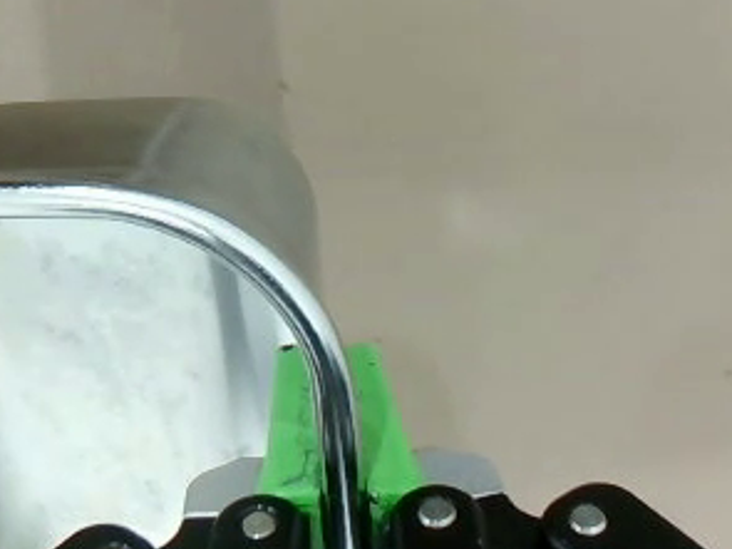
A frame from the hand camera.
If I'm looking through this camera, how far away is the surface at (105, 90)? A rough figure will do. Answer: 301 mm.
Calculate the distance from the surface at (105, 90) to the surface at (11, 21). A rough figure will do. Answer: 44 mm.
Please tell me the depth of the surface at (552, 398) as seen from the camera. A rough figure will do. Answer: 329 mm.
please estimate depth for the surface at (432, 353)
A rough figure will do. Answer: 328 mm.
